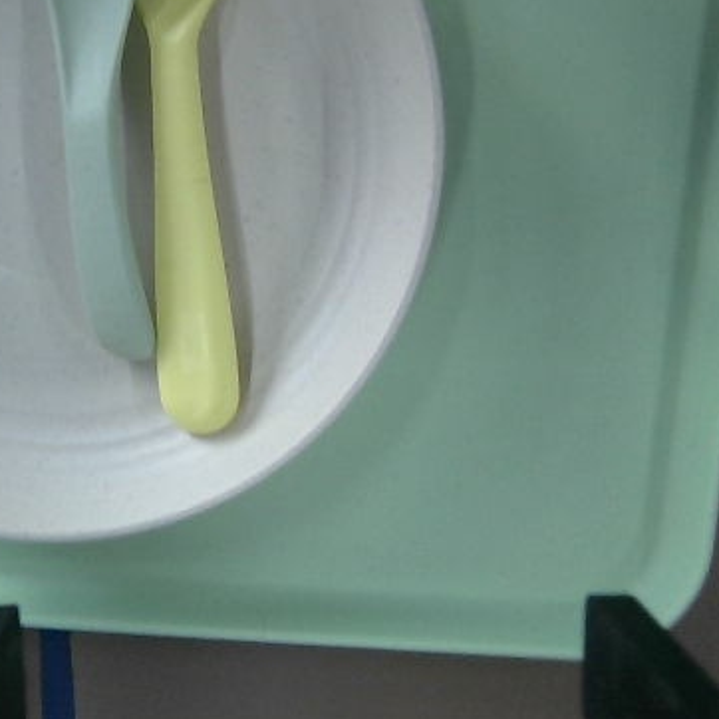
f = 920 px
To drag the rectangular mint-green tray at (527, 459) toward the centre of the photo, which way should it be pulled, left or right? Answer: Left
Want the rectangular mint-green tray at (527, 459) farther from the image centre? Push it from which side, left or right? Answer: Left
